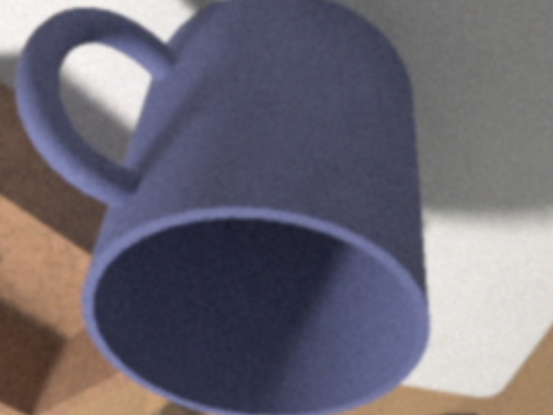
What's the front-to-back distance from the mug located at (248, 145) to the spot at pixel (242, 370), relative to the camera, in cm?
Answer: 5.6 centimetres.
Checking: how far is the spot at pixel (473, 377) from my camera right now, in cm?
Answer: 36.8 centimetres.
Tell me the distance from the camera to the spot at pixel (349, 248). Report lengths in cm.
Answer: 26.2 centimetres.
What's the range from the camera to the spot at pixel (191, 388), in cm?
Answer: 22.7 centimetres.
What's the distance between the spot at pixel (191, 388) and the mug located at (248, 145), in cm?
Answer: 8.5 centimetres.
